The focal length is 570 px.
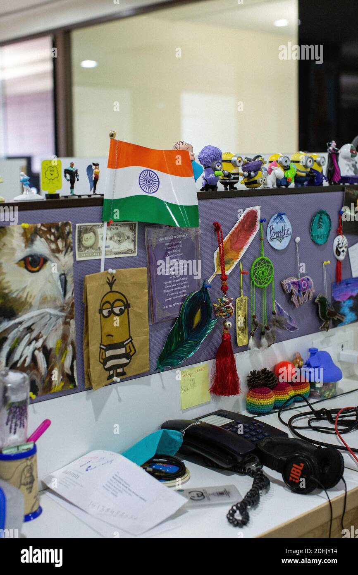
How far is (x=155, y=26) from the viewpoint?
3467mm

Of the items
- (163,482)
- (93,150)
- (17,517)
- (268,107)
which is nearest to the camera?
(17,517)

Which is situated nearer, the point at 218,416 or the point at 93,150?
the point at 218,416

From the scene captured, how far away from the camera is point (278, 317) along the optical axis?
124 centimetres

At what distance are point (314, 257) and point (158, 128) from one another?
246cm

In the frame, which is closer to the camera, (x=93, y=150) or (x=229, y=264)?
(x=229, y=264)

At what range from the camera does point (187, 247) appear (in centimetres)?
106

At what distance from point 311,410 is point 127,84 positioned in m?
2.98

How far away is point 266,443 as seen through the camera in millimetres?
950

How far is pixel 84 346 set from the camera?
93 cm

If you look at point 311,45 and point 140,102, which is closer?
point 311,45

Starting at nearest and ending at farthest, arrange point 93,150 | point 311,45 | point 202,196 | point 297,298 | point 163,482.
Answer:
1. point 163,482
2. point 202,196
3. point 297,298
4. point 311,45
5. point 93,150

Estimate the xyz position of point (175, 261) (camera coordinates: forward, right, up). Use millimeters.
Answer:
(1042, -7, 48)

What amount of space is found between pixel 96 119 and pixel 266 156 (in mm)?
2629

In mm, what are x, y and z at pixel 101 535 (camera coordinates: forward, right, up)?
(749, -102, -324)

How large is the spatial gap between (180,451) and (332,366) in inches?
18.0

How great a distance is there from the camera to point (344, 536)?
2.97ft

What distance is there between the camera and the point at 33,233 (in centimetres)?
84

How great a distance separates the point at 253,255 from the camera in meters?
1.19

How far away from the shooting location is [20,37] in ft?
14.2

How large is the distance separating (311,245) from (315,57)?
1.38 meters

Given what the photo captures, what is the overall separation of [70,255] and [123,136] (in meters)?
2.98

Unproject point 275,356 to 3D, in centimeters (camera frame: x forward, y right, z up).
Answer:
(126, 21, -15)
